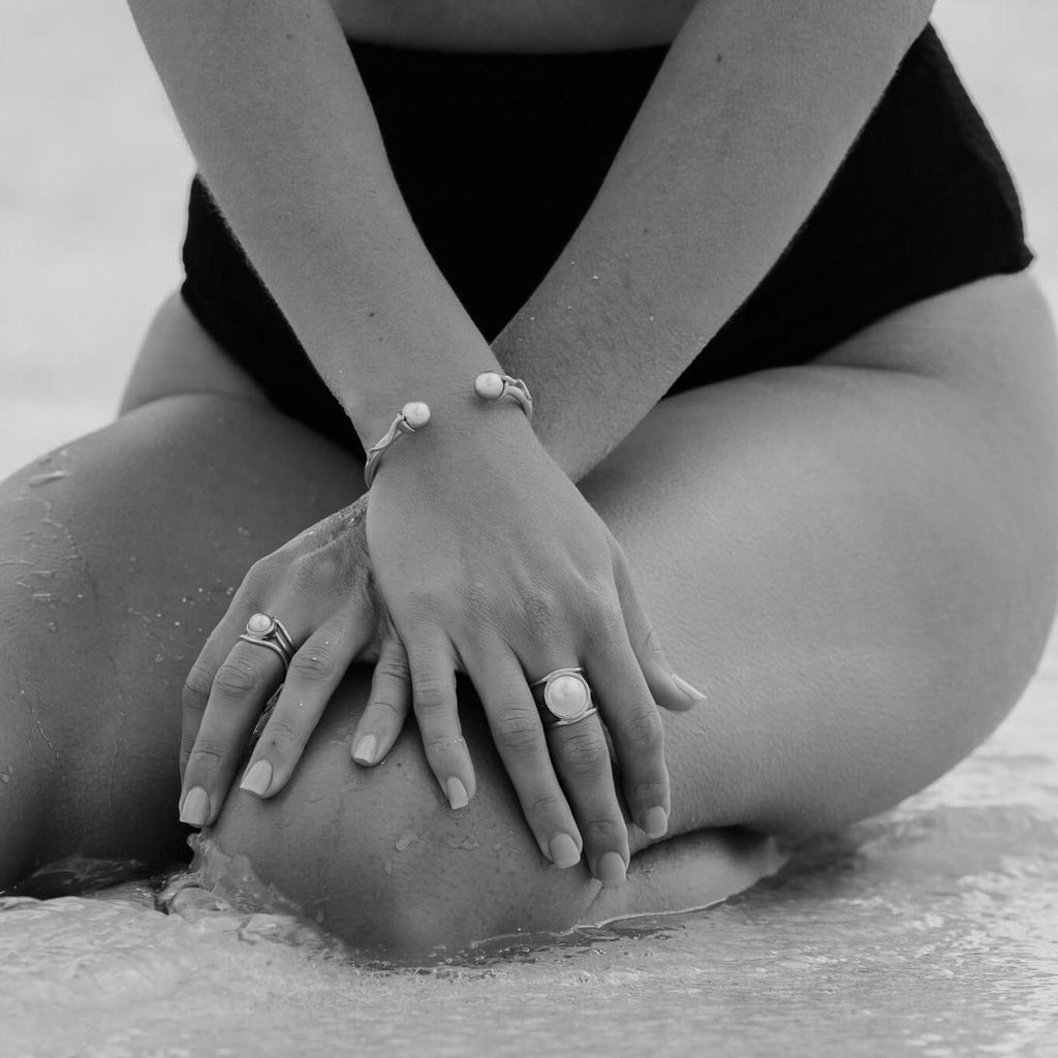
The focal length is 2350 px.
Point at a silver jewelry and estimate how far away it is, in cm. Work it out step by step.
Location: (395, 433)
Edge pixels: (364, 479), (423, 403)
Size in the image = sqrt((423 - 364)**2 + (479 - 403)**2) = 96 px
Physical size ~ 3.3 cm
Depth = focal length * physical size / size in the image = 2350 * 3.3 / 96 = 80.8 cm
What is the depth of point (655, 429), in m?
0.942
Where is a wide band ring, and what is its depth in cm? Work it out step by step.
Location: (563, 697)
Edge pixels: (532, 681), (595, 712)
Size in the image = sqrt((595 - 532)**2 + (712 - 681)**2) = 70 px
Physical size ~ 2.3 cm
Depth = focal length * physical size / size in the image = 2350 * 2.3 / 70 = 77.2 cm
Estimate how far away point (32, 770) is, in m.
0.850
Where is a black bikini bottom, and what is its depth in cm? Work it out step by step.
Location: (550, 173)
Edge pixels: (188, 229), (1014, 191)
Size in the image = sqrt((1014 - 188)**2 + (229 - 191)**2) = 827 px
Physical size ~ 34.8 cm
Depth = focal length * physical size / size in the image = 2350 * 34.8 / 827 = 98.9 cm
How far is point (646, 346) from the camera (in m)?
0.852
